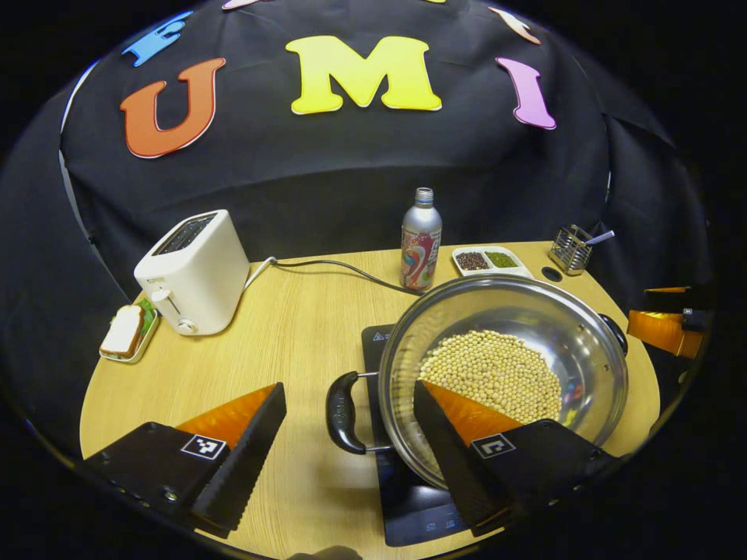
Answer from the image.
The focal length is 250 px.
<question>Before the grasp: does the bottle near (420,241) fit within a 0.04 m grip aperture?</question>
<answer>no</answer>
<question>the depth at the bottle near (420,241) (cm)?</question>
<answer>34.5 cm</answer>
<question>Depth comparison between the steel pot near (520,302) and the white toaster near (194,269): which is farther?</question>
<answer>the white toaster</answer>
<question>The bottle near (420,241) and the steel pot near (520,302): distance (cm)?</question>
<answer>17.0 cm</answer>
